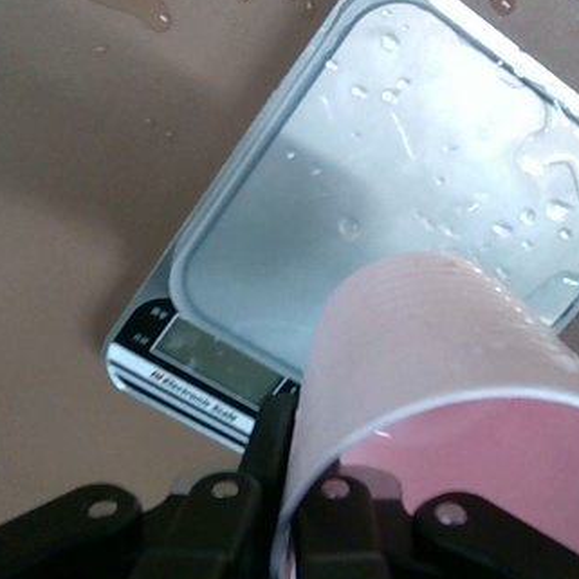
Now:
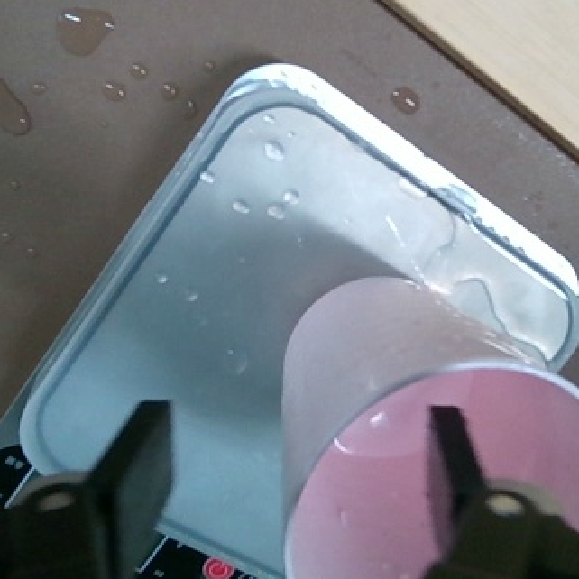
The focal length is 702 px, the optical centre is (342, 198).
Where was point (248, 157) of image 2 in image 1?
[367, 48]
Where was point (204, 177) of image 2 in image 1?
[329, 65]
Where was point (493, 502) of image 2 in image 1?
on the gripper
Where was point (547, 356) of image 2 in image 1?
out of view
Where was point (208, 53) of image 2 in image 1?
out of view
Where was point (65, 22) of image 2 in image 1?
out of view
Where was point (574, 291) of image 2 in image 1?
out of view
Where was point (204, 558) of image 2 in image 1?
hidden
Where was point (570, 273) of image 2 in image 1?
out of view
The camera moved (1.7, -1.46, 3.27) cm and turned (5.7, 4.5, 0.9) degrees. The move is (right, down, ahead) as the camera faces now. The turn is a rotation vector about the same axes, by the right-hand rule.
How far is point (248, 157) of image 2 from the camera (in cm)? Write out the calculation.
Match in image 1: (367, 48)
Lens distortion: small
Corrected for the turn = (367, 48) rotated by (-5.7, -4.5, -0.9) degrees = (310, 120)
Shift in x = 310 - 248 = 62 px
Pixels from centre = 310 - 342 = -32 px
Depth = (focal length · move right - pixels from centre · move ahead) / shift = (702 · 1.7 - (-32) · 3.27) / 62 = (1193.4 - (-104.64)) / 62 = 1298.04 / 62 = 20.9 cm
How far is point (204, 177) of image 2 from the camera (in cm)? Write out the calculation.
Match in image 1: (329, 65)
Lens distortion: small
Corrected for the turn = (329, 65) rotated by (-5.7, -4.5, -0.9) degrees = (273, 136)
Shift in x = 273 - 204 = 69 px
Pixels from centre = 273 - 342 = -69 px
Depth = (focal length · move right - pixels from centre · move ahead) / shift = (702 · 1.7 - (-69) · 3.27) / 69 = (1193.4 - (-225.63)) / 69 = 1419.03 / 69 = 20.6 cm
